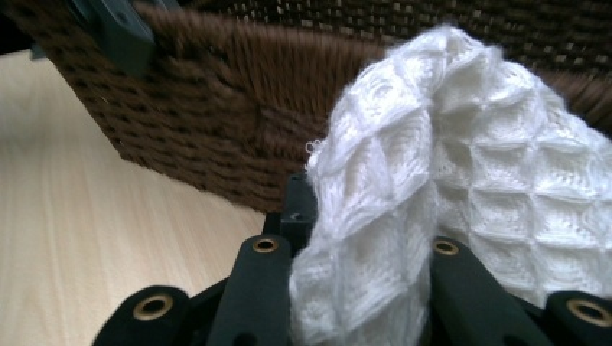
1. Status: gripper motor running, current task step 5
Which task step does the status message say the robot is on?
The robot is on task step 5.
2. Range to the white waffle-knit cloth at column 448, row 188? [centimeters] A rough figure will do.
around 9 centimeters
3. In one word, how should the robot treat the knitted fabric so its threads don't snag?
Gently
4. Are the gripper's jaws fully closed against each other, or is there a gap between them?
Open, with a gap
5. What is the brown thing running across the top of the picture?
A woven basket
